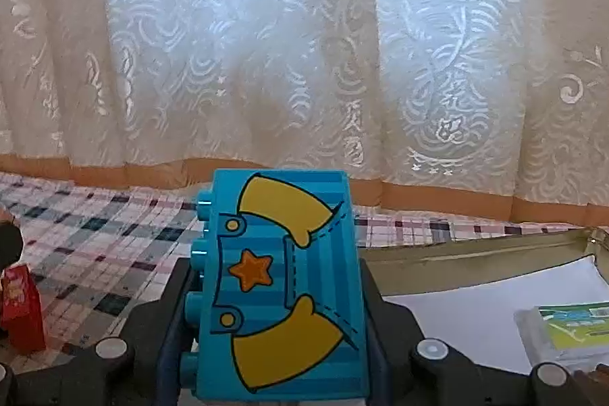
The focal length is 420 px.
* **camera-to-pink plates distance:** no pink plates in view
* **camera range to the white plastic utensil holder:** no white plastic utensil holder visible
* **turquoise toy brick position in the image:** <279, 288>
